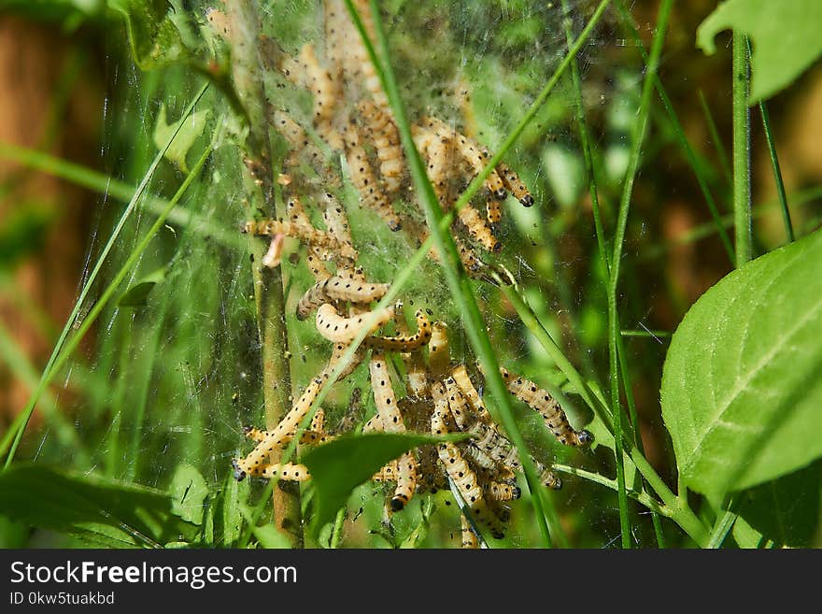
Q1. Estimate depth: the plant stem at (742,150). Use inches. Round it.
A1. Approximately 6 inches.

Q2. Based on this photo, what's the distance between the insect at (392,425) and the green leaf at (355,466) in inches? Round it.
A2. Approximately 1 inch.

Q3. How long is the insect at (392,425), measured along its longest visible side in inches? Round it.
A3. Approximately 1 inch.

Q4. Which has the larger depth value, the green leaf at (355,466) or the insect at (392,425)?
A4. The insect.

